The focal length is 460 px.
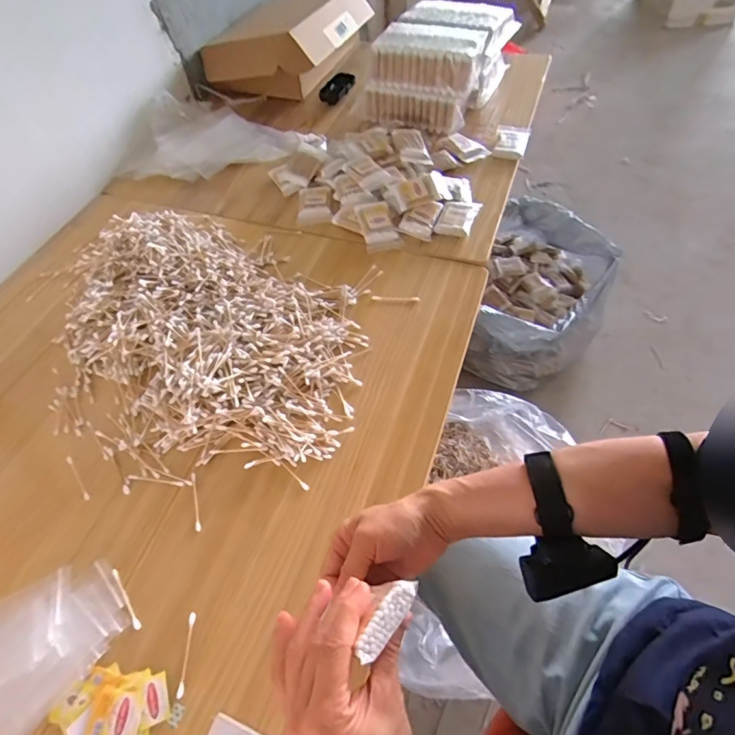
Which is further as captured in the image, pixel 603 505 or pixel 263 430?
pixel 263 430

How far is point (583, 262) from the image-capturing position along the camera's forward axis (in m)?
1.342

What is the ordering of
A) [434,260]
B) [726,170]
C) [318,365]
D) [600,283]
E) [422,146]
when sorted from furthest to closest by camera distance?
[726,170] > [600,283] > [422,146] > [434,260] > [318,365]

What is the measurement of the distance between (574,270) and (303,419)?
1091 mm

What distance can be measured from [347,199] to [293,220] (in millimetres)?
127

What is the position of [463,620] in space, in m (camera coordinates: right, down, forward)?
(0.113, 0.298, 0.539)

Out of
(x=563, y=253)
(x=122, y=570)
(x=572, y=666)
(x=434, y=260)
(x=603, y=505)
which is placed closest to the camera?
(x=603, y=505)

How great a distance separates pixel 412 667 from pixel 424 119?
108.9cm

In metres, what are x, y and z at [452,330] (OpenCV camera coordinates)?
(0.134, -0.058, 0.718)

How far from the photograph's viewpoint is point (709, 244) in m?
1.457

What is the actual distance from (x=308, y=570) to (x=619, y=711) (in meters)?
0.318

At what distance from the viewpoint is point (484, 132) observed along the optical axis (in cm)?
101.9

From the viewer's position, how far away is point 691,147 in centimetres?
169.0

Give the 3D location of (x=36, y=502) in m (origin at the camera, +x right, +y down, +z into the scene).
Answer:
(-0.437, 0.178, 0.602)

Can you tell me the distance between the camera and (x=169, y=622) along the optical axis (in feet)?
1.646

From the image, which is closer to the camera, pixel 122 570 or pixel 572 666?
pixel 572 666

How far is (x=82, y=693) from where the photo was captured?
18.53 inches

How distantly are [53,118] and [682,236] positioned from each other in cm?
174.9

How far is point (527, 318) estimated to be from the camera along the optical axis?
121.1cm

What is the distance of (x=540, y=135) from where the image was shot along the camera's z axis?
190.5 centimetres

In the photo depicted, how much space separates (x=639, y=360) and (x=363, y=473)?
1.058 metres

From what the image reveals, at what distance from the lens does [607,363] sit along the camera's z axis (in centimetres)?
127.2
